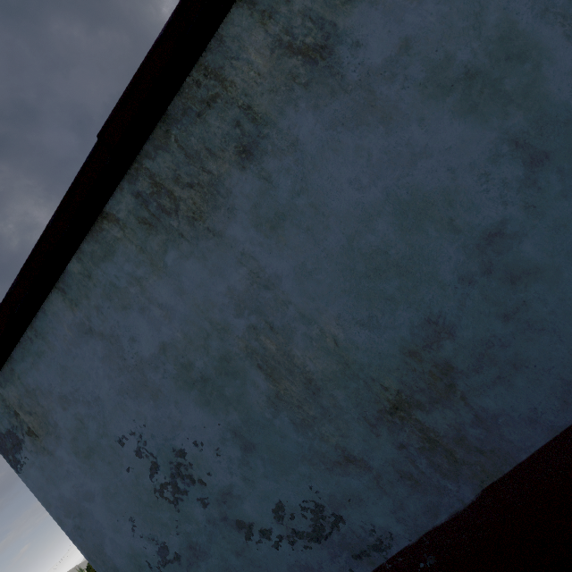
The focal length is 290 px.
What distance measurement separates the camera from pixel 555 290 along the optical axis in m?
1.55

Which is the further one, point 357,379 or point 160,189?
point 160,189

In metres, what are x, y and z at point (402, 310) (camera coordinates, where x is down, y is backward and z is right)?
(0.15, -1.74, 0.71)

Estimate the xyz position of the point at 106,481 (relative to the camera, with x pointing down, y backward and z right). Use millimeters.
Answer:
(1639, -2400, -1504)

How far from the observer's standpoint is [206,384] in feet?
6.90

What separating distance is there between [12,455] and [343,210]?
3632 mm

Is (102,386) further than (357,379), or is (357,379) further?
(102,386)

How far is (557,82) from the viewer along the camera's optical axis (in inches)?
58.2

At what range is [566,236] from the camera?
152cm

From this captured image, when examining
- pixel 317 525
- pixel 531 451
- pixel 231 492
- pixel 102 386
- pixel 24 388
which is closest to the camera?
pixel 531 451

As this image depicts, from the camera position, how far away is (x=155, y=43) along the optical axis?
1.89 m

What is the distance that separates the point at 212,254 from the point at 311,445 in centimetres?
148

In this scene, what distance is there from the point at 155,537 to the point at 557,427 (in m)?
2.96

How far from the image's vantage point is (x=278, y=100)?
5.97ft

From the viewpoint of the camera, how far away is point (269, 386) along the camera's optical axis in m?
1.99

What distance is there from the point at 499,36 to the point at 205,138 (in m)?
1.77

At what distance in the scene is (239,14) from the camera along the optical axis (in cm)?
183

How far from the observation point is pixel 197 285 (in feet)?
6.75

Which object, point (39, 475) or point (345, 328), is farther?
point (39, 475)

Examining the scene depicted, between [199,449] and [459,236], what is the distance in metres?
2.30

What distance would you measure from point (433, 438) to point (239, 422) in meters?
1.27

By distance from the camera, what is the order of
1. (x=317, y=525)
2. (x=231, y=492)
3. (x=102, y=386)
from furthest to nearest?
(x=102, y=386), (x=231, y=492), (x=317, y=525)

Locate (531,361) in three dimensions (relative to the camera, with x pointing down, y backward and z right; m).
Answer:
(0.42, -1.60, 1.38)
